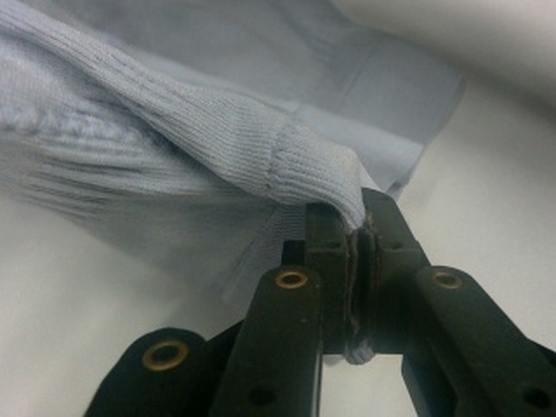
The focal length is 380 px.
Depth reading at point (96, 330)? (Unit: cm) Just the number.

17.6

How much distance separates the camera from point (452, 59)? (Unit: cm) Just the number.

24.9

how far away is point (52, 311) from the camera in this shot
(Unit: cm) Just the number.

17.9

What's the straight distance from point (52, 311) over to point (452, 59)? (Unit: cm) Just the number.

27.6

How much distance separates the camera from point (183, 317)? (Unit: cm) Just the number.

18.0

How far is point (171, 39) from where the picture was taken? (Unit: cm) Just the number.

23.3

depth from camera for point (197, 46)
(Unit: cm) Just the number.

23.1

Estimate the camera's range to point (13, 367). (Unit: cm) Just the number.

17.0

